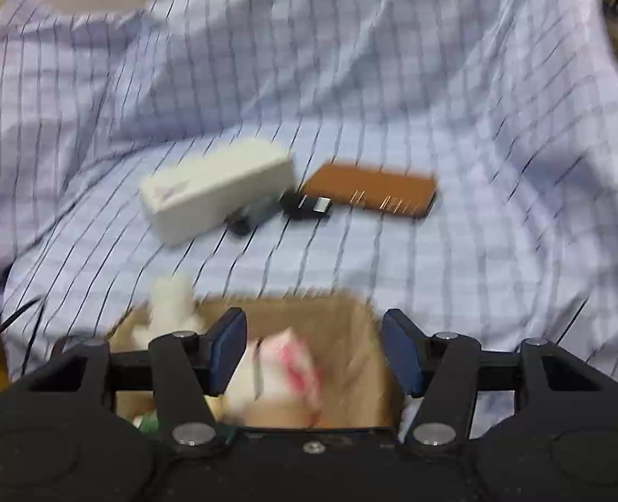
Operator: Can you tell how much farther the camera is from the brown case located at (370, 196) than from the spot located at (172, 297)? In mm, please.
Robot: 110
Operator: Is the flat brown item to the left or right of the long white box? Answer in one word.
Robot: Right
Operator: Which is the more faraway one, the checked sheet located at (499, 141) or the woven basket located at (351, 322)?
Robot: checked sheet
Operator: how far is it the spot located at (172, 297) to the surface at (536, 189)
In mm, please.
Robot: 402
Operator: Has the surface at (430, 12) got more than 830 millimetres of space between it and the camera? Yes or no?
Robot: No.
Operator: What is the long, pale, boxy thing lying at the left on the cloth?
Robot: It looks like a white rectangular box or case.
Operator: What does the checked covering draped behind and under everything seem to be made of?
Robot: Woven fabric
